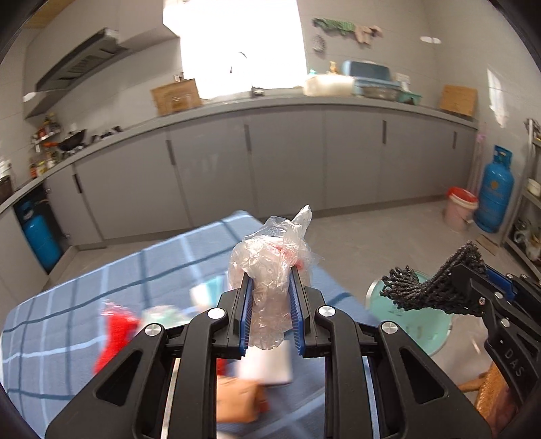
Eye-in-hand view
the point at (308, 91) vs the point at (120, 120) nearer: The point at (308, 91).
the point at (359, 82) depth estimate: 1.044 m.
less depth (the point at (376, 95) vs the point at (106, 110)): The point at (376, 95).
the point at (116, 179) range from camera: 1.047 m.
